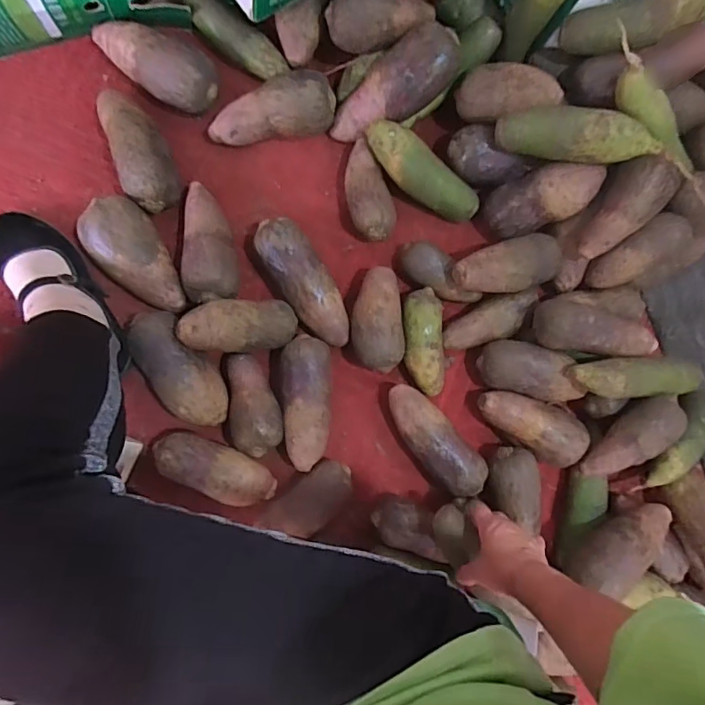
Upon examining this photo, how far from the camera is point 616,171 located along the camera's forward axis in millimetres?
643

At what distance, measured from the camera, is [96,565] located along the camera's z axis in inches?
11.77

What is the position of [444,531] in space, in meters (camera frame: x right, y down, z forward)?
(0.114, 0.222, 0.599)

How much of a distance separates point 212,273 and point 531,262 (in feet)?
1.358

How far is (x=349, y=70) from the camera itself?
2.241 ft

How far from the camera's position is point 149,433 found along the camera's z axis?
649 mm

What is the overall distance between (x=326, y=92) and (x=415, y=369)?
385 millimetres

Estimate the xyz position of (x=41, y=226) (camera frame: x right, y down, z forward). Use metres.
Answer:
(-0.394, -0.159, 0.612)

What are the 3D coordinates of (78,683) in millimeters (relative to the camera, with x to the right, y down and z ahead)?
(-160, 193, 282)

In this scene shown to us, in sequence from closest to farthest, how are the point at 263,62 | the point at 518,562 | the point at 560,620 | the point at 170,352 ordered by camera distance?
the point at 560,620 < the point at 518,562 < the point at 170,352 < the point at 263,62

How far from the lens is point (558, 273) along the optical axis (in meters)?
0.699

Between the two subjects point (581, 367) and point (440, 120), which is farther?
point (440, 120)

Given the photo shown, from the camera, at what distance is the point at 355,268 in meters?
0.700

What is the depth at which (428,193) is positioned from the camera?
670 millimetres

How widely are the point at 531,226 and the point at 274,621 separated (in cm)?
58.4

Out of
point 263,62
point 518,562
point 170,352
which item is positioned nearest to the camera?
point 518,562

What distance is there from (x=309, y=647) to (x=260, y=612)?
4.3cm

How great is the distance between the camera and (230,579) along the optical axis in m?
0.326

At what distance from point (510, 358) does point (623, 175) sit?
0.279 meters

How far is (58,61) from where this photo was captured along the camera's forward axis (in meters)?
0.655

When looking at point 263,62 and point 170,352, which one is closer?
point 170,352

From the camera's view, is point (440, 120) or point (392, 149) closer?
point (392, 149)

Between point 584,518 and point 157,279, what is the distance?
2.167 feet
